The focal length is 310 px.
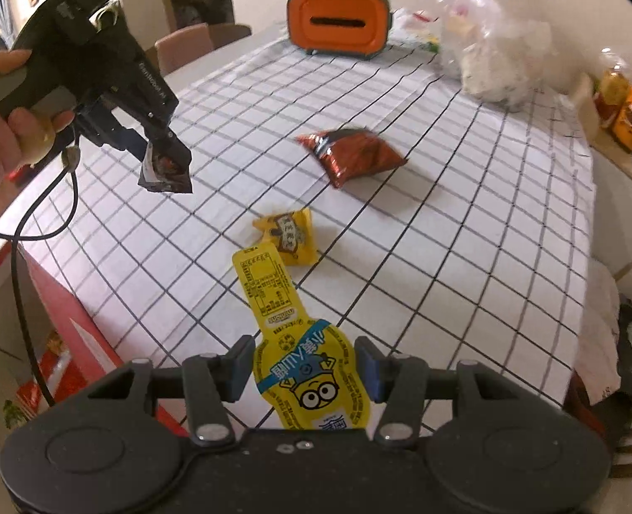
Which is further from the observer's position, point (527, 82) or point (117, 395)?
point (527, 82)

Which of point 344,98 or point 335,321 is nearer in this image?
point 335,321

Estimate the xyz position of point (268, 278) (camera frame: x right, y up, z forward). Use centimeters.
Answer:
(-2.3, -1.1, 15.1)

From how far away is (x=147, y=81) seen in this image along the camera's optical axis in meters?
0.158

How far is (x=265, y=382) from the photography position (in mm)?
131

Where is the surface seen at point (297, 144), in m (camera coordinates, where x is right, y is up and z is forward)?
(-0.021, 0.138, 0.364)

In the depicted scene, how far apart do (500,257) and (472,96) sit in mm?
341

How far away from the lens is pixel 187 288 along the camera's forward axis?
260 millimetres

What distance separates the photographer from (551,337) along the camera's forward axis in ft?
0.740

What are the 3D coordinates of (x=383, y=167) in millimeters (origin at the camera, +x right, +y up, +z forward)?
(71, 94, 314)

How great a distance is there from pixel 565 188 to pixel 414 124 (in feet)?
0.799

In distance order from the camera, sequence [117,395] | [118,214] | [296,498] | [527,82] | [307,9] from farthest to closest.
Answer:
[307,9] > [527,82] > [118,214] > [117,395] > [296,498]

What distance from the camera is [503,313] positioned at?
24.2 cm

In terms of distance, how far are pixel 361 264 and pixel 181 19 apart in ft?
11.559

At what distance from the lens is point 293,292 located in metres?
0.149

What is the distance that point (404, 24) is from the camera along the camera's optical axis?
1.931 ft

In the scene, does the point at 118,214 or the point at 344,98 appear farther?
the point at 344,98

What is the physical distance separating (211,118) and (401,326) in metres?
0.377

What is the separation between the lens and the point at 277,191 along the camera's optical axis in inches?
12.61

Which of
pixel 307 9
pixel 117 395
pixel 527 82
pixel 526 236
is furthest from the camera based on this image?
pixel 307 9

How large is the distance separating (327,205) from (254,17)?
112.9cm

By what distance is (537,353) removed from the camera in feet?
0.719

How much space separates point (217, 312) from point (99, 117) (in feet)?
0.661
